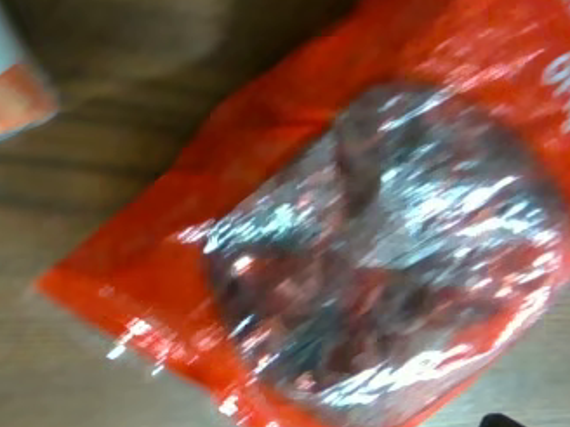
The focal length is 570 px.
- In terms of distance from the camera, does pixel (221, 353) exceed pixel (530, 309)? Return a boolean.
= False
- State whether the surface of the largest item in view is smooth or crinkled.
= Its surface is crinkled and creased.
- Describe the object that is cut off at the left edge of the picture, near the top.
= It is a blurry pale object with an orange part at its lower end.
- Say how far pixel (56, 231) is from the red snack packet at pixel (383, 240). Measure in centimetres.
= 7.3
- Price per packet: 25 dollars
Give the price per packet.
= 25 dollars
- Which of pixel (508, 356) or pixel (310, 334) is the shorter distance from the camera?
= pixel (310, 334)
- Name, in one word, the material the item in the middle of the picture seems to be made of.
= Plastic
